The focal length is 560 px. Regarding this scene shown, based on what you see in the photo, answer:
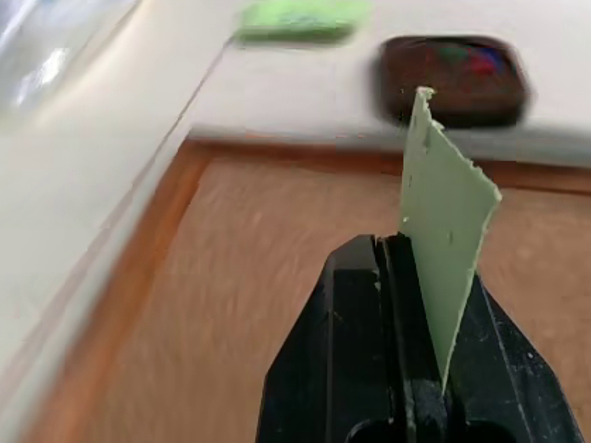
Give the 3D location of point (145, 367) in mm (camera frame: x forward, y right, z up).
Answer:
(210, -55, -54)

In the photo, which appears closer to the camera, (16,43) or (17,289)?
(17,289)

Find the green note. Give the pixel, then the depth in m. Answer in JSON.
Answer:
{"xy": [447, 205], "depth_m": 0.068}

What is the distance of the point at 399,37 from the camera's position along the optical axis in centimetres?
37.0

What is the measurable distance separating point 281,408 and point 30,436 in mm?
176

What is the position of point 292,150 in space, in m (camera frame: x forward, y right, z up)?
(0.301, -0.001, 0.039)

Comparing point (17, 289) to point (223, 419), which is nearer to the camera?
point (223, 419)

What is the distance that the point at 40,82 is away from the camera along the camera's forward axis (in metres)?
0.366

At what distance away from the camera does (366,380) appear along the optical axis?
0.062 meters

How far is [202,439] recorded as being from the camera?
19.0cm

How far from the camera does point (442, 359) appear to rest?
0.063 meters

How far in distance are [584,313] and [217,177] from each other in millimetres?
183

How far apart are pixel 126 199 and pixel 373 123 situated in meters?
0.144

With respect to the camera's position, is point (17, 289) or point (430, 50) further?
point (430, 50)

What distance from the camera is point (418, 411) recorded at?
59mm

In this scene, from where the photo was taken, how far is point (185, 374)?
208 mm

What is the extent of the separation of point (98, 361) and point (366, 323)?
0.172 metres

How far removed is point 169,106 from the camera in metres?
0.346
